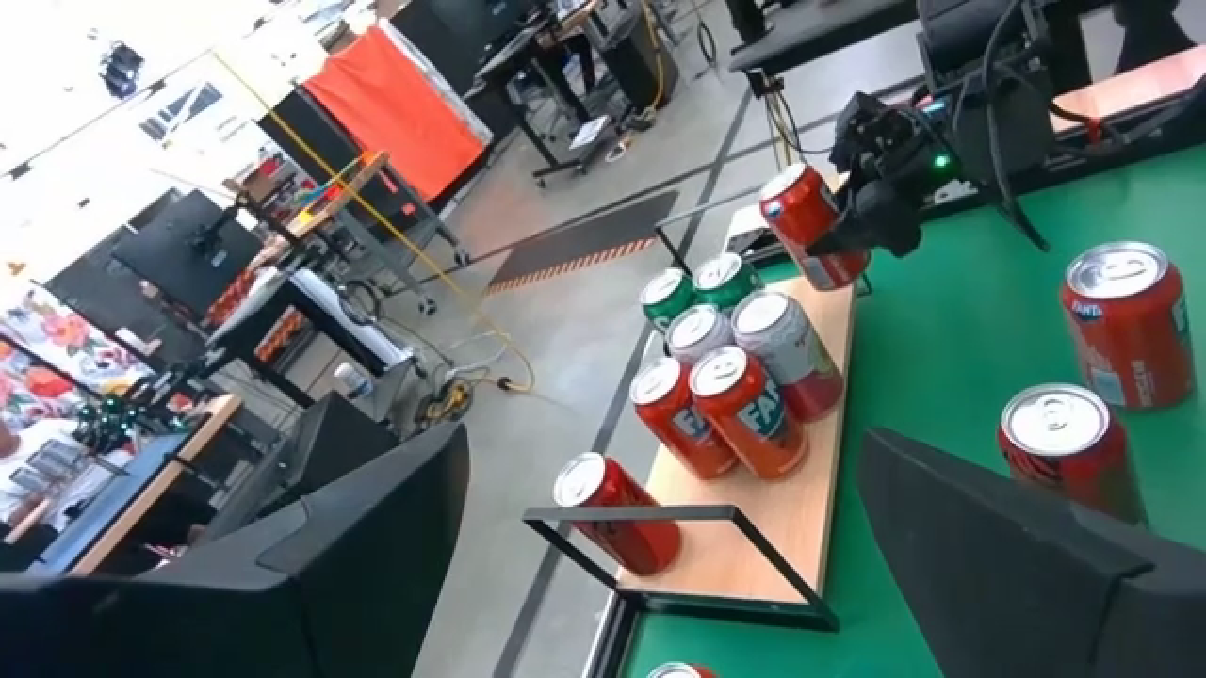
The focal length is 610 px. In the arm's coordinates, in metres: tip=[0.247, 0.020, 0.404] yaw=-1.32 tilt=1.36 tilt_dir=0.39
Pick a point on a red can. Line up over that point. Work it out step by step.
Red can: at (1124, 289)
Going straight down, the gripper lands: below the picture
Error right in the picture ≈ 0.217 m
Error up in the picture ≈ 0.273 m
Picture right, in the arm's axes = (cos(yaw), sin(yaw)) = (cos(-1.32), sin(-1.32)) = (0.248, -0.969)
Picture up, in the arm's axes = (-sin(yaw), cos(yaw)) = (0.969, 0.248)
Move = error right * picture right + error up * picture up = 0.217 * (0.248, -0.969) + 0.273 * (0.969, 0.248) = (0.318, -0.143) m
Target = tip + move = (0.247, 0.020) + (0.318, -0.143) = (0.565, -0.123) m
Length of the move = sqrt(0.318^2 + (-0.143)^2) = 0.349 m
Already lined up (within 0.02 m)? 0.349 >= 0.02, so no
